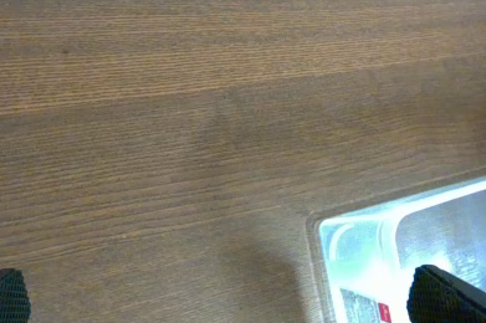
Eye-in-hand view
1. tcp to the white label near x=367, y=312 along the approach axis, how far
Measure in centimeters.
13.6 cm.
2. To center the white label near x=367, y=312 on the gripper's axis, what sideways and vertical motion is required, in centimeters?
The sideways and vertical offset from the gripper's axis to the white label near x=367, y=312 is 10.5 cm right and 16.2 cm down.
